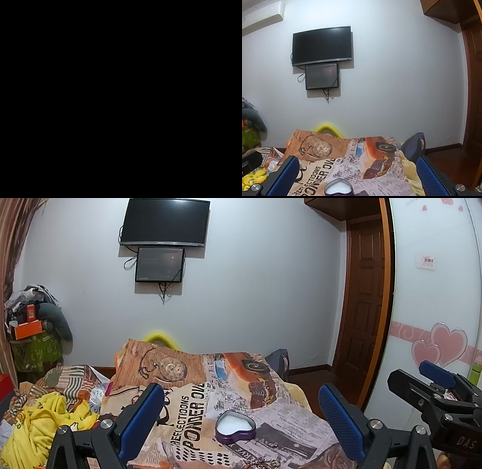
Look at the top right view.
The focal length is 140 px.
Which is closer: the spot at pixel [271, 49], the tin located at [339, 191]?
The tin located at [339, 191]

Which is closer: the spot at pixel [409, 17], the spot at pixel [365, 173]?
The spot at pixel [365, 173]

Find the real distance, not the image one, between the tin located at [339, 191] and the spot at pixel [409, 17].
6.7 ft

